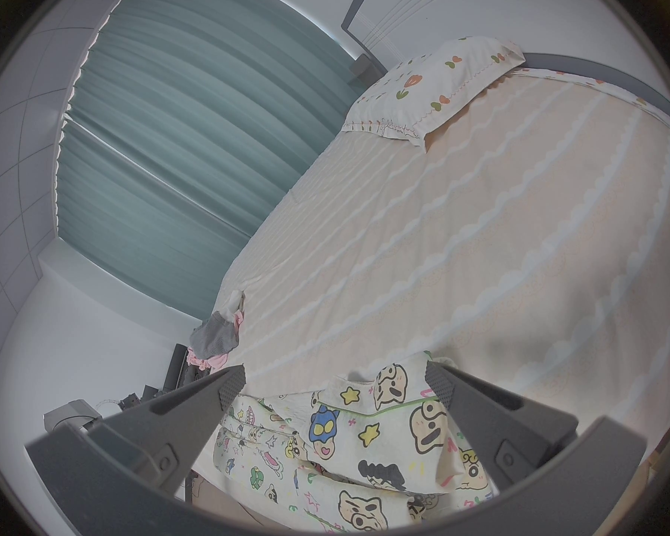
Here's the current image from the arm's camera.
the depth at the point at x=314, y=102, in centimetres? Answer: 112.4 cm.
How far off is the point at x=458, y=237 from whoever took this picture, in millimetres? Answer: 206 mm.
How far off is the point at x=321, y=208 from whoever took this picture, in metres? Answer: 0.574 m.
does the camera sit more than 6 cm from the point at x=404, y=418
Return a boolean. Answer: True
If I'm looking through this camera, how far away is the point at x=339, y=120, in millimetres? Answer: 1232 mm.
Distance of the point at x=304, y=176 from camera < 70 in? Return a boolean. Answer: True
